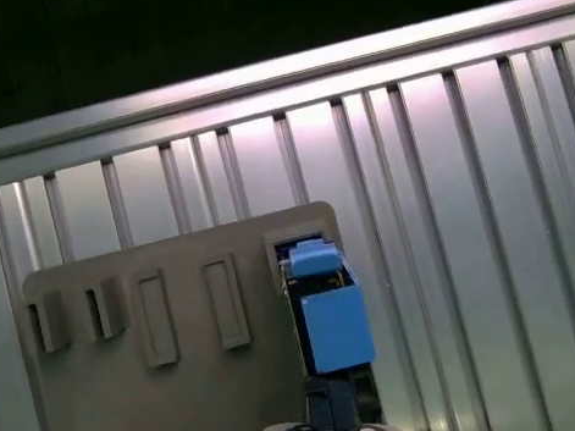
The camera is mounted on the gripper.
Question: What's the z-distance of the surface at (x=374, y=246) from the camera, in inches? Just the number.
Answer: 12.8

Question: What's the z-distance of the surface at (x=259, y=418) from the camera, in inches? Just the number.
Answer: 12.4

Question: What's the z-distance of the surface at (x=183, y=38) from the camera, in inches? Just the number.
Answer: 44.6

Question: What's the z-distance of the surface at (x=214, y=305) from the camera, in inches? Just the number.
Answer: 12.1

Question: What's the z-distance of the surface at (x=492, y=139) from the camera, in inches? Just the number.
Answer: 12.8

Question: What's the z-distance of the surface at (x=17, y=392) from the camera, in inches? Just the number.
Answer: 12.6

